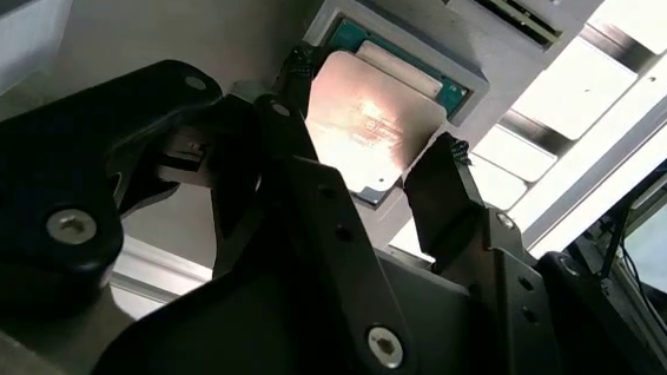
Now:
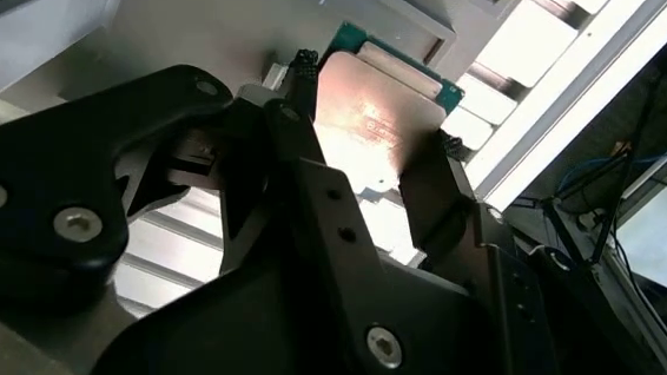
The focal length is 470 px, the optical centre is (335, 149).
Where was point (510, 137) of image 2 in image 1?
[549, 195]
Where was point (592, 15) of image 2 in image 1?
[657, 56]
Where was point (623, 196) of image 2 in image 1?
[634, 206]
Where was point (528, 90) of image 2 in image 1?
[572, 142]
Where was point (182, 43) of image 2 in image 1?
hidden
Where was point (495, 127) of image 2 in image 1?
[529, 185]
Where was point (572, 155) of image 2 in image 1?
hidden
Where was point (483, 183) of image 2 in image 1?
hidden
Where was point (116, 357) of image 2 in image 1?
on the gripper
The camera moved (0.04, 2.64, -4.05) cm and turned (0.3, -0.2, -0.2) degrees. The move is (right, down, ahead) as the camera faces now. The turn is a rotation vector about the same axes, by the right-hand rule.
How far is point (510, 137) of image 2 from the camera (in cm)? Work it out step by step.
Same point in image 1: (549, 195)
Lens distortion: small
With the camera's turn undone = (549, 195) rotated by (-0.3, 0.2, 0.2) degrees = (551, 198)
Disparity in y = 198 - 137 = 61 px
Pixels from centre = 198 - 149 = 49 px
Depth = (focal length * move down - pixels from centre * move ahead) / disparity = (470 * 2.64 - 49 * (-4.05)) / 61 = (1240.8 - (-198.45)) / 61 = 1439.25 / 61 = 23.6 cm
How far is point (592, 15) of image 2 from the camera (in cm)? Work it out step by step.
Same point in image 1: (657, 56)
Lens distortion: small
With the camera's turn undone = (657, 56) rotated by (-0.3, 0.2, 0.2) degrees = (659, 59)
Disparity in x = 659 - 592 = 67 px
Pixels from centre = 659 - 335 = 324 px
Depth = (focal length * move right - pixels from centre * move ahead) / disparity = (470 * 0.04 - 324 * (-4.05)) / 67 = (18.8 - (-1312.2)) / 67 = 1331 / 67 = 19.9 cm
